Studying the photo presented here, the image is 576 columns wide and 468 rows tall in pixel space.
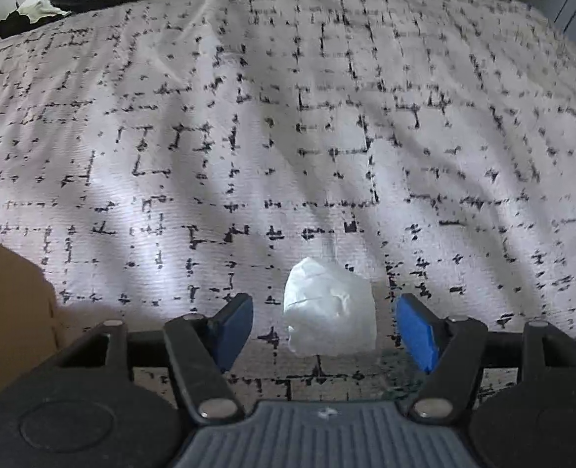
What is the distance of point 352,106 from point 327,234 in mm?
99

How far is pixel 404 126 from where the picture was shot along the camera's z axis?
0.757 feet

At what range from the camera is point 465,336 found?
0.086 metres

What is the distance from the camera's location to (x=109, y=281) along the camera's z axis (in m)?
0.188

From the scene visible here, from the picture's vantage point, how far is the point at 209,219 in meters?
0.202

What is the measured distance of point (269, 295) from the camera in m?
0.183

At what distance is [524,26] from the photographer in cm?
28.5

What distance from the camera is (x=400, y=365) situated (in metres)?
0.170

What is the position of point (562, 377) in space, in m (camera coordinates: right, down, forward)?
(0.056, 0.032, 0.057)

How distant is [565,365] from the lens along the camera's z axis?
0.067m

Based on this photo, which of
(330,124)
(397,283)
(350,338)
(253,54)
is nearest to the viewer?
(350,338)

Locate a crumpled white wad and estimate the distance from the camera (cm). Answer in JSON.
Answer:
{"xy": [331, 310], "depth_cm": 16.1}

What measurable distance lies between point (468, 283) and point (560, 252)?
0.074 m

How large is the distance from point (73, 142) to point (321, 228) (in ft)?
0.627

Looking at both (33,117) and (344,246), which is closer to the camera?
(344,246)

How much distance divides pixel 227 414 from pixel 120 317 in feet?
0.467

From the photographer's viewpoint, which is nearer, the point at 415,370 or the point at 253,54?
the point at 415,370

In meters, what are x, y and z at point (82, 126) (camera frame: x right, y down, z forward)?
(-0.156, -0.077, 0.238)
